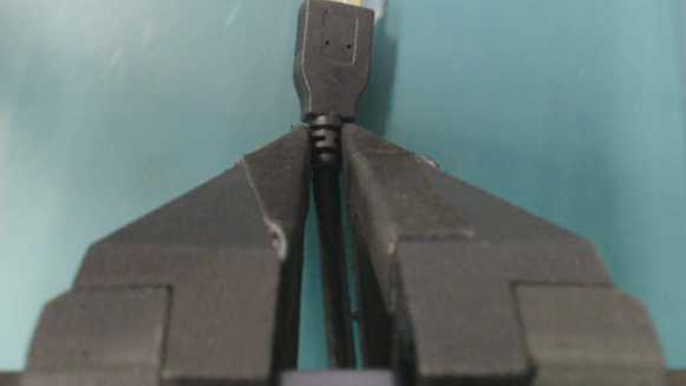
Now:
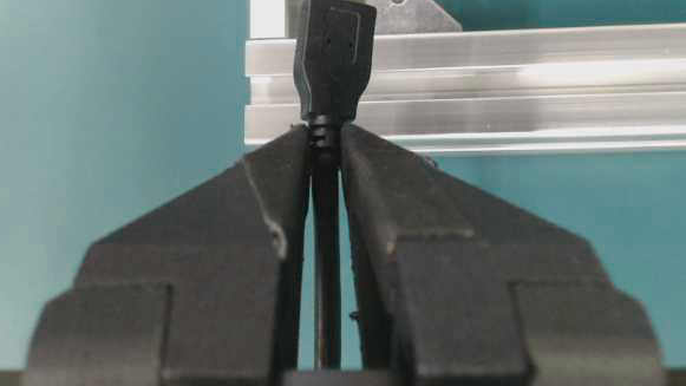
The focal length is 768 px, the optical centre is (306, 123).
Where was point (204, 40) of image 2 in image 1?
out of view
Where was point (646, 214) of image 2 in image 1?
out of view
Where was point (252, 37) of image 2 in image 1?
out of view
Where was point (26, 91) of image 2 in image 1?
out of view
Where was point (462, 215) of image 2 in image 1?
on the gripper
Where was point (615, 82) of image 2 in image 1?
out of view
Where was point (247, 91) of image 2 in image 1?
out of view
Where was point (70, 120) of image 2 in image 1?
out of view
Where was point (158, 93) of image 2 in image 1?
out of view
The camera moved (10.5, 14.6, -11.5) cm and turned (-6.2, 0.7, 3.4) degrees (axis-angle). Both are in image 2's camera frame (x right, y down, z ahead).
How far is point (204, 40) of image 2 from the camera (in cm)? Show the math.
Match in image 1: out of view, so can't triangulate
Estimated depth ≈ 25.1 cm
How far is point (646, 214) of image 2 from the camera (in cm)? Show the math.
Match in image 1: out of view, so can't triangulate
Estimated depth ≈ 22.4 cm
